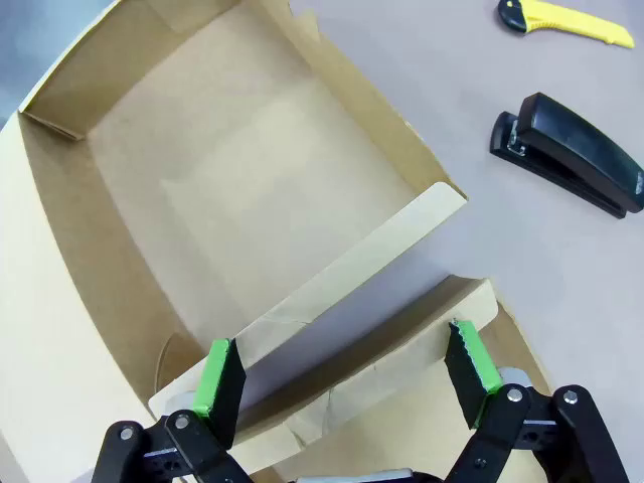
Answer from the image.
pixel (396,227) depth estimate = 6in.
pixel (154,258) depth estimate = 10in.
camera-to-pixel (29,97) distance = 7in.
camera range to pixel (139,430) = 3in.
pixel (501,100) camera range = 9in.
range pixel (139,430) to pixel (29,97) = 10in.
